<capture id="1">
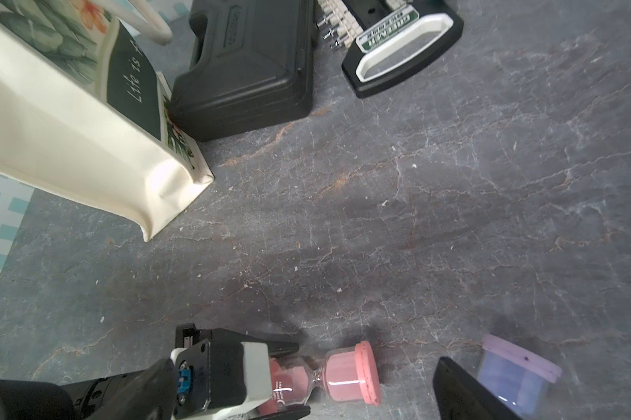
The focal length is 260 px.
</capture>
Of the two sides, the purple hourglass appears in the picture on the right.
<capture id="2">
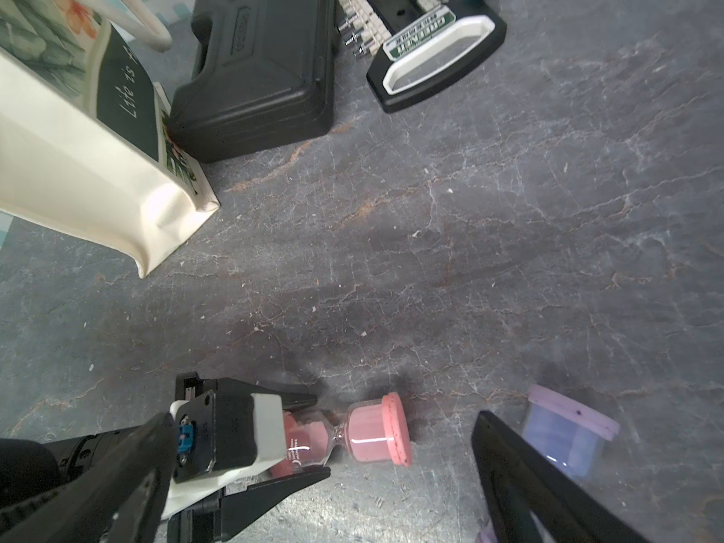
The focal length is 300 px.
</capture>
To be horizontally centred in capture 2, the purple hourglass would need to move left.
